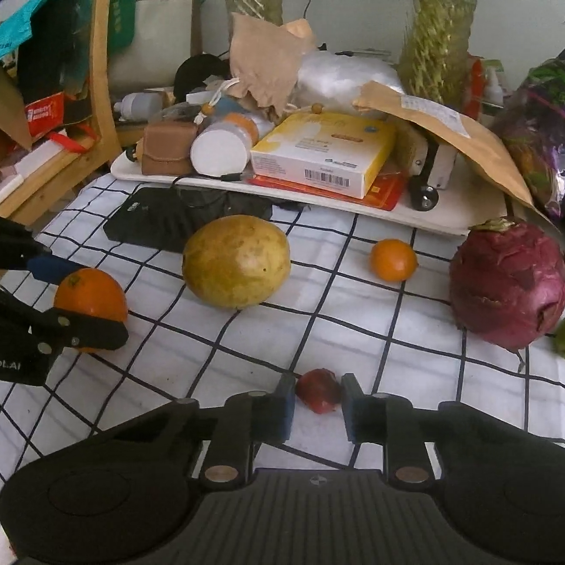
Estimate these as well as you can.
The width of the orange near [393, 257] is 3 cm.
